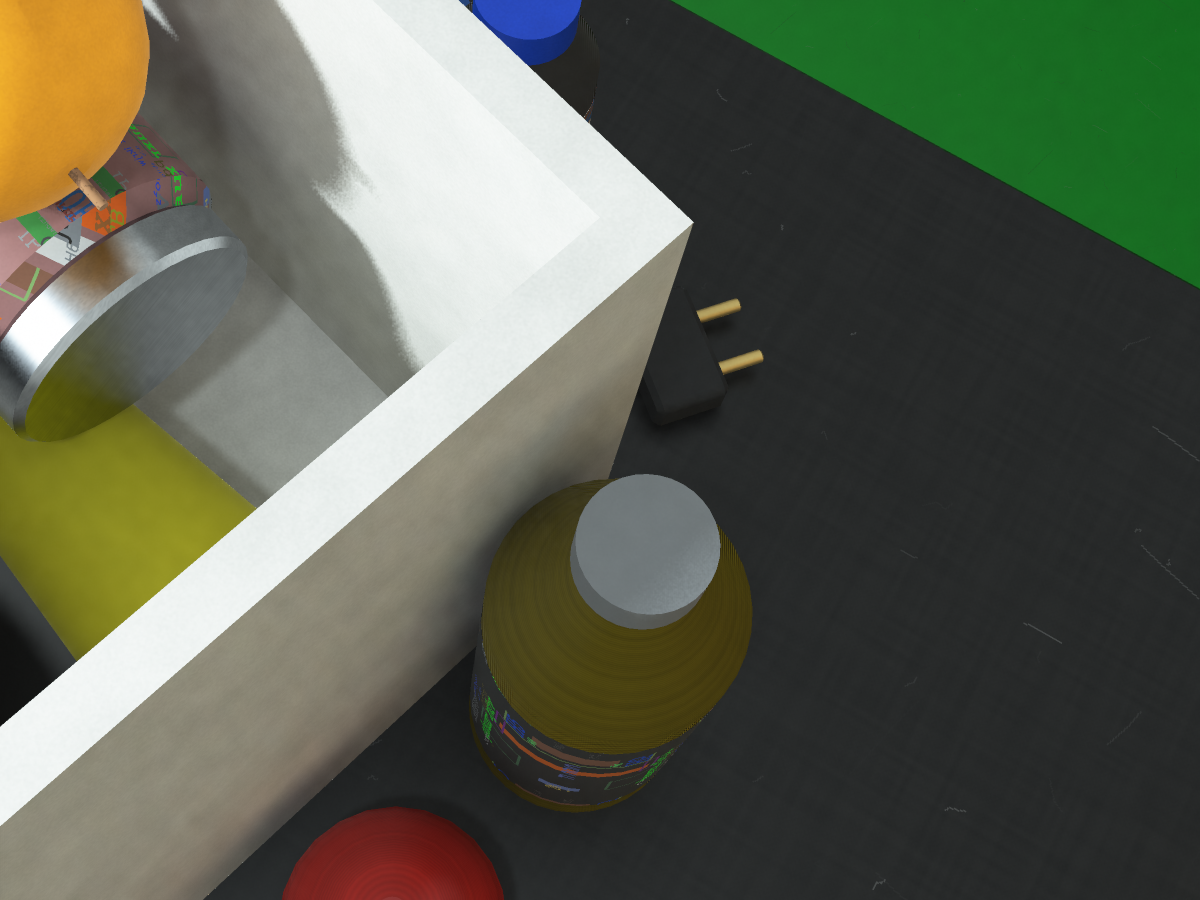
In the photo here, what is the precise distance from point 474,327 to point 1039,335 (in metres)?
0.31

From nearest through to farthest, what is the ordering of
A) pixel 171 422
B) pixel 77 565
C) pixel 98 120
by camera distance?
pixel 98 120 → pixel 77 565 → pixel 171 422

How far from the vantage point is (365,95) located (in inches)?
14.72

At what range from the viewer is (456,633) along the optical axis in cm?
47.4

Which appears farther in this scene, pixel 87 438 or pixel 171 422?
pixel 171 422

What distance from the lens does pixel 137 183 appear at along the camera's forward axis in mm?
411

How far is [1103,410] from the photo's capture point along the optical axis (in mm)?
566

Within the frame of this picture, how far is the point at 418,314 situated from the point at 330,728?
0.363ft

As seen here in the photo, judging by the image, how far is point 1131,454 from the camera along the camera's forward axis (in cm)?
56.2

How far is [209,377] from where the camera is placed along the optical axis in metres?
0.54

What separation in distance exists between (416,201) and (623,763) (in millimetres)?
145

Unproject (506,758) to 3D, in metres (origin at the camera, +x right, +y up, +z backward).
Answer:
(-0.026, -0.084, -0.467)

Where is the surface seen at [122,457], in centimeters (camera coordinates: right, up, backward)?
(-12.7, -0.2, -45.6)

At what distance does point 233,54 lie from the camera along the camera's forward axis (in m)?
0.42

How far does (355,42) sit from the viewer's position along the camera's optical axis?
0.36 meters

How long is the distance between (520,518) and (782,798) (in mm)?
157
